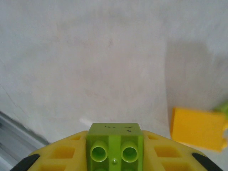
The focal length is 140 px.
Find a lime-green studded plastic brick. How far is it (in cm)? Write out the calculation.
Location: (114, 144)
Edges: (86, 147), (143, 147)
Size in pixels = 143 - 86 = 57 px
Physical size ≈ 3.0 cm
Distance = focal length * physical size / size in pixels = 140 * 3.0 / 57 = 7.4 cm
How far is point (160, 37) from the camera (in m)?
0.168
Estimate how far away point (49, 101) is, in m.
0.215
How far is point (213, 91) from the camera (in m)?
0.146
